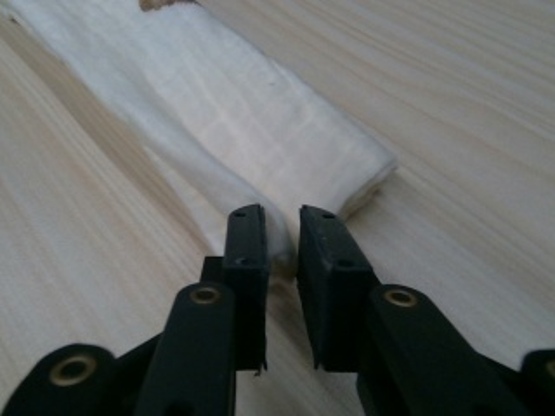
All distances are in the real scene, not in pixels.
Straight-line distance, the point at (462, 71) to the point at (132, 44): 146mm.
The point at (132, 44) appears at a camera distance of 170mm.
From where the picture was taken, the point at (23, 146) is about 149mm away.
The camera sees the point at (285, 219) at a depth of 113mm.
